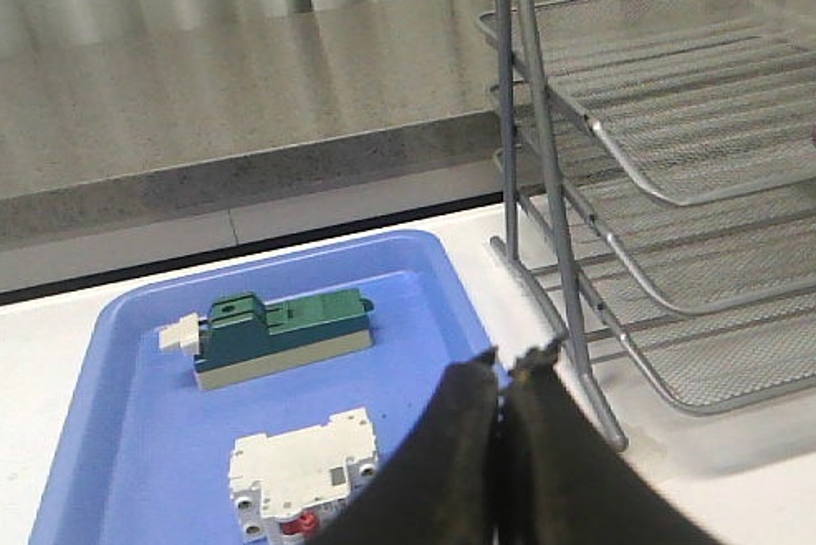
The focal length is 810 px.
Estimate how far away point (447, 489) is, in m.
0.083
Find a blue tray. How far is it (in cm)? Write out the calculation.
Pixel: (136, 540)
Endpoints: (39, 514), (462, 291)
Size in the image = sqrt((462 - 39)^2 + (514 - 291)^2) = 478 px
Physical size: about 28.3 cm
Distance = focal length * physical size / size in the image = 810 * 28.3 / 478 = 48.0 cm
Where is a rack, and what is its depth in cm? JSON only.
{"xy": [780, 204], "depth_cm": 67.0}
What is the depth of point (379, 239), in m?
0.664
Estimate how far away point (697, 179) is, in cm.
40.9
